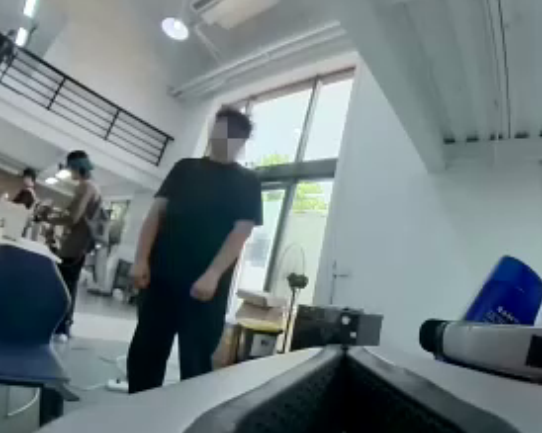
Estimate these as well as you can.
Of the two, the point at x=190, y=346 and the point at x=517, y=291, the farther is the point at x=190, y=346.
From the lens, the point at x=493, y=224 is about 228 centimeters away.
Between the point at x=479, y=50 and the point at x=307, y=153, the one that comes first in depth is the point at x=479, y=50.
From the viewpoint of this photo, the point at x=250, y=287 is 450 centimeters away.
